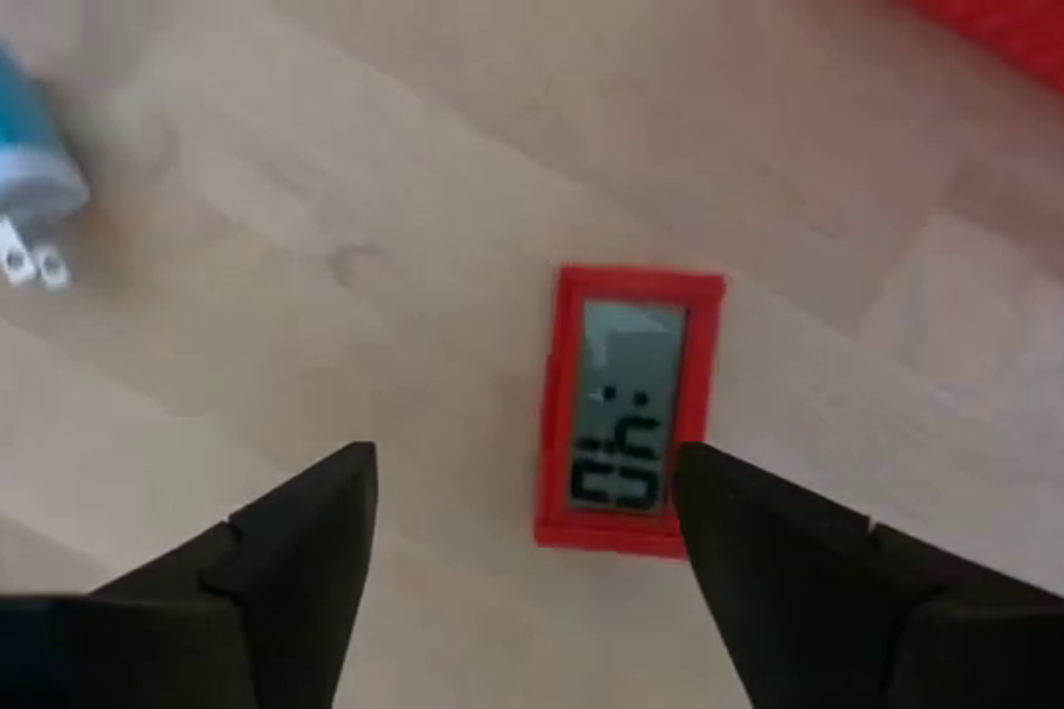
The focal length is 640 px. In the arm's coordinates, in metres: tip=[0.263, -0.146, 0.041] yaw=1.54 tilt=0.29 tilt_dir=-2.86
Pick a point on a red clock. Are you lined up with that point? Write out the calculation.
Red clock: at (627, 410)
Where the gripper would land: (523, 416)
Error right in the picture ~ 0.023 m
Error up in the picture ~ 0.004 m
Picture right, in the arm's axes = (cos(yaw), sin(yaw)) = (cos(1.54), sin(1.54)) = (0.031, 1.000)
Picture up, in the arm's axes = (-sin(yaw), cos(yaw)) = (-1.000, 0.031)
Move = error right * picture right + error up * picture up = 0.023 * (0.031, 1.000) + 0.004 * (-1.000, 0.031) = (-0.003, 0.023) m
New position = tip + move = (0.263, -0.146) + (-0.003, 0.023) = (0.260, -0.123) m
Length of the move = sqrt((-0.003)**2 + 0.023**2) = 0.023 m
Lined up (within 0.02 m)? 0.023 >= 0.02, so no
